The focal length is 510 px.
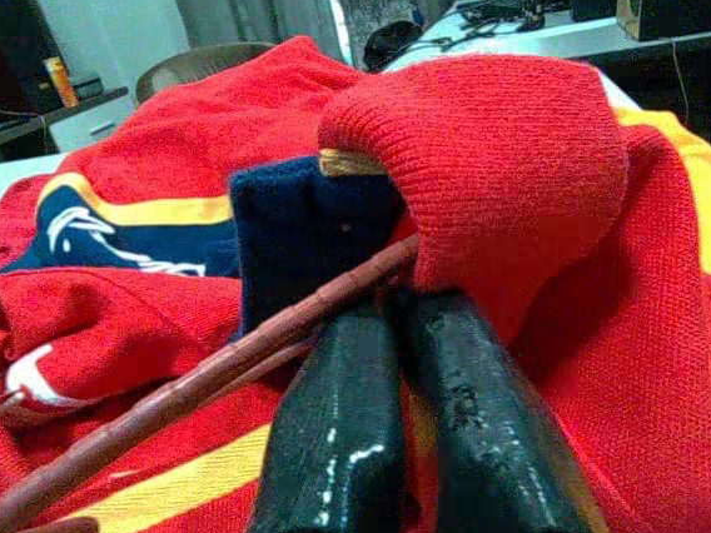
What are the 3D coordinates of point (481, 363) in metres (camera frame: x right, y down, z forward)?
(0.016, 0.013, 0.066)

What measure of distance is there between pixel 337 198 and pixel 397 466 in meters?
0.056

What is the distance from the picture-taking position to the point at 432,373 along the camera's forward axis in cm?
6.8

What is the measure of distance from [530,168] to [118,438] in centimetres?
7.5

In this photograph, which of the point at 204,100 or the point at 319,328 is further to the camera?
the point at 204,100

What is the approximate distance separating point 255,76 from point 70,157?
0.154 metres

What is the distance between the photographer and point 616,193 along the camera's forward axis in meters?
0.091

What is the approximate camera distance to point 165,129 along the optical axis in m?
0.350

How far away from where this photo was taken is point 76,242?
0.278 m

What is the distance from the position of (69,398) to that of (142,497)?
2.85 inches

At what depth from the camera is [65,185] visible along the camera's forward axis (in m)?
0.323

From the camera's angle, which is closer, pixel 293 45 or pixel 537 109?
pixel 537 109

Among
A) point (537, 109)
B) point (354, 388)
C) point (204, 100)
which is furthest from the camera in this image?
point (204, 100)

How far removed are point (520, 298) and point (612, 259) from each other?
26mm

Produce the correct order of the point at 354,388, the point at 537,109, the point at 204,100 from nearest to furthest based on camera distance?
the point at 354,388, the point at 537,109, the point at 204,100

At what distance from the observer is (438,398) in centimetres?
6.4

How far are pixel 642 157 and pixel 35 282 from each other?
222 millimetres

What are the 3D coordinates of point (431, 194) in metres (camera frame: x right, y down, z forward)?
(0.011, -0.011, 0.075)

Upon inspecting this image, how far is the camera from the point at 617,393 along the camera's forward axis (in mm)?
110

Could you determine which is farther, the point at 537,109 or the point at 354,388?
the point at 537,109

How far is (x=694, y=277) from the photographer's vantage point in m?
0.106

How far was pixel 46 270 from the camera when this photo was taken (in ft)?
0.693

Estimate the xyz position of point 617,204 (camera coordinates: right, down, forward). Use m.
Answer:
(0.049, -0.012, 0.093)
